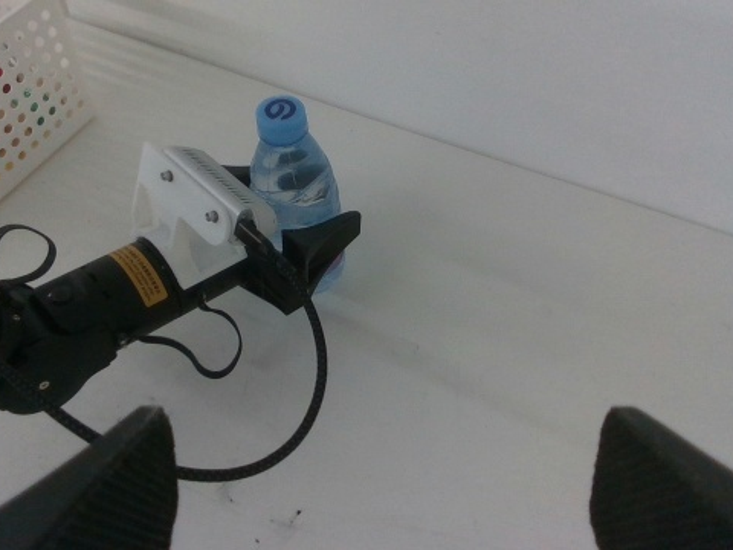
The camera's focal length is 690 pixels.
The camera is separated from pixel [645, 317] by twenty-one inches.
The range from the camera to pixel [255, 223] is fifteen inches.
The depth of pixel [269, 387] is twenty inches.
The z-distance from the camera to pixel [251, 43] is twenty-seven inches.
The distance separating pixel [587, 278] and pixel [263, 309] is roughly ten inches.
